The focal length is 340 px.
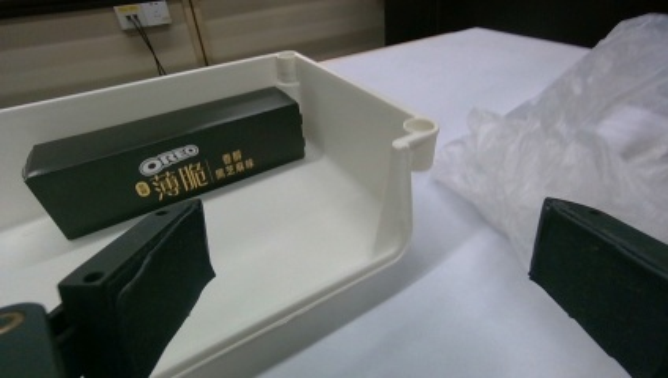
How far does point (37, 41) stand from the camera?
109.5 centimetres

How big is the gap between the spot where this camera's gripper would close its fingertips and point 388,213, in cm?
7.8

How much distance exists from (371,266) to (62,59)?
1.436m

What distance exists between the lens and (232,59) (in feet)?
4.951

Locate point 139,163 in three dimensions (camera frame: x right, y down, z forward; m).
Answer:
(-0.134, -0.018, 0.234)

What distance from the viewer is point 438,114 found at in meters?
0.374

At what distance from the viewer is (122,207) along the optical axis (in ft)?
0.797

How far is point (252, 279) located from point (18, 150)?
200mm

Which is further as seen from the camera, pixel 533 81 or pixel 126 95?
pixel 533 81

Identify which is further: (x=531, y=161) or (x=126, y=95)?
(x=126, y=95)

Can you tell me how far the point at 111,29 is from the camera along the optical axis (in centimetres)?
119.2

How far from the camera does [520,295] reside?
0.191 metres

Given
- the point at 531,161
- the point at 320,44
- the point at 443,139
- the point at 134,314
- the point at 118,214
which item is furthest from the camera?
the point at 320,44

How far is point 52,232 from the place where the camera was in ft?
0.812

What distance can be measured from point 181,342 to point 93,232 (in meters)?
0.125

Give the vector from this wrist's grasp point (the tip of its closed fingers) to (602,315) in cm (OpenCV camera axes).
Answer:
(4.6, 1.9, -4.4)

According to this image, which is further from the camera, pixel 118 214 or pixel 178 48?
pixel 178 48

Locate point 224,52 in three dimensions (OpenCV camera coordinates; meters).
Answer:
(-0.477, -0.594, 1.480)

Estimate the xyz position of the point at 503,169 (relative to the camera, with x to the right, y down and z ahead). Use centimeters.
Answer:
(11.3, -1.3, 22.7)

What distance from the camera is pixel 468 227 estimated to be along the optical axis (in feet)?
0.767

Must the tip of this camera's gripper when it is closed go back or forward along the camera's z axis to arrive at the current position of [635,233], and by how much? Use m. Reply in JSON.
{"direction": "back", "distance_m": 0.043}

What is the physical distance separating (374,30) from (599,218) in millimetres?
1972

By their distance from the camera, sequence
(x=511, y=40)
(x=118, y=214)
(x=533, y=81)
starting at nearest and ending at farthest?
1. (x=118, y=214)
2. (x=533, y=81)
3. (x=511, y=40)

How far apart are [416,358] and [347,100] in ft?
0.562

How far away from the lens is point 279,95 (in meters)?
0.288

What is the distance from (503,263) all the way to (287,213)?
0.147m

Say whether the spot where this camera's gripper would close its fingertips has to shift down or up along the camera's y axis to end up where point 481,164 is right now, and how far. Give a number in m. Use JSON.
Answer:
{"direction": "up", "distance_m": 0.025}
